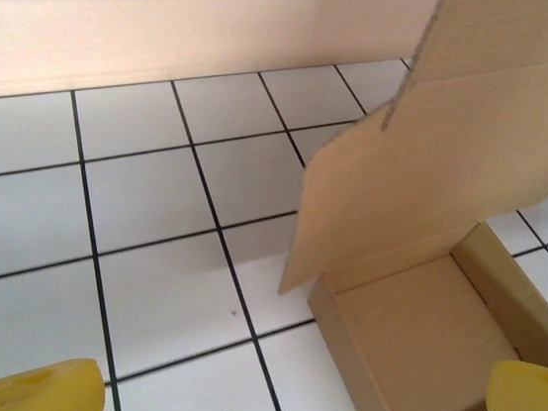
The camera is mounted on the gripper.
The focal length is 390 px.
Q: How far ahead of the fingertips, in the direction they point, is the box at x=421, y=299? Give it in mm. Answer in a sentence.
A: Looking down the gripper's axis, the fingertips are behind the box at x=421, y=299 by 205 millimeters.
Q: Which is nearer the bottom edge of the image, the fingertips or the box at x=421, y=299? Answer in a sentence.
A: The fingertips are nearer the bottom of the image than the box at x=421, y=299.
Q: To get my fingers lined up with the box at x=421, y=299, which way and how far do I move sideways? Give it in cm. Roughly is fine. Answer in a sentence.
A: In the left-right direction, the box at x=421, y=299 is displaced from the claw by 11 centimeters to the right.
